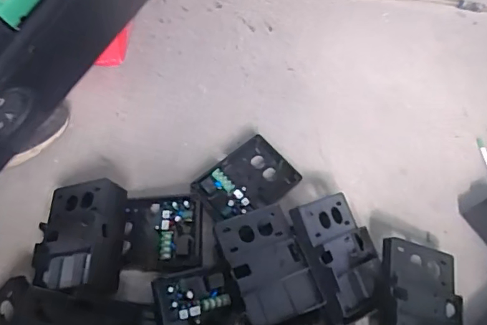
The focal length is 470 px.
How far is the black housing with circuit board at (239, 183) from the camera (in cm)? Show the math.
Edge pixels: (209, 214), (282, 156)
Physical span ≈ 12.2 cm
Span in the image = √((282 − 209)² + (214 − 156)²) = 93 px
Distance from the camera = focal length × physical span ÷ span in the image = 470 × 12.2 ÷ 93 = 61.7 cm
